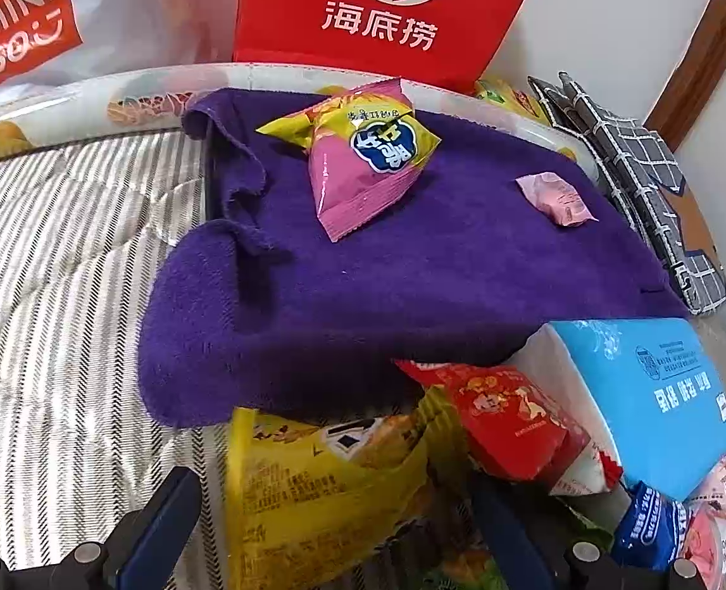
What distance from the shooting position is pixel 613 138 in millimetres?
328

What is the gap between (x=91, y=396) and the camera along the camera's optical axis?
0.12 meters

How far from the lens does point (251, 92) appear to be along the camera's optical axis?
0.762 feet

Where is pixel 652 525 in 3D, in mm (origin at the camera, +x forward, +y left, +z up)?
(69, -81, -56)

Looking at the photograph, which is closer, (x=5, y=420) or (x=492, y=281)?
(x=5, y=420)

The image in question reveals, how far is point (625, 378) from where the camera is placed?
11.8cm

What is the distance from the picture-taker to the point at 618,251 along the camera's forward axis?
283 mm

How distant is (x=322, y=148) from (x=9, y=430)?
0.19 metres

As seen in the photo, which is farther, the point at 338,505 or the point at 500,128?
the point at 500,128

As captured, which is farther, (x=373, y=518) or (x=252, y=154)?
(x=252, y=154)

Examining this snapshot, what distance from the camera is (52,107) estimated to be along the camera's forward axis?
0.602ft

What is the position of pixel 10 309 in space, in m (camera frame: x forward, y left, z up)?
(0.128, 0.165, 0.003)

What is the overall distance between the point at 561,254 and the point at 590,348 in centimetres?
16.4

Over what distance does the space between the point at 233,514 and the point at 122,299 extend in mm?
113

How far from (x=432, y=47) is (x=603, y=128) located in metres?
0.20

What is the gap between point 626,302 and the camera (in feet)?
0.84

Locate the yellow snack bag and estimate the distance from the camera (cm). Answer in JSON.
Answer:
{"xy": [319, 498], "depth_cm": 8.3}

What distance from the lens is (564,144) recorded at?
0.35 m
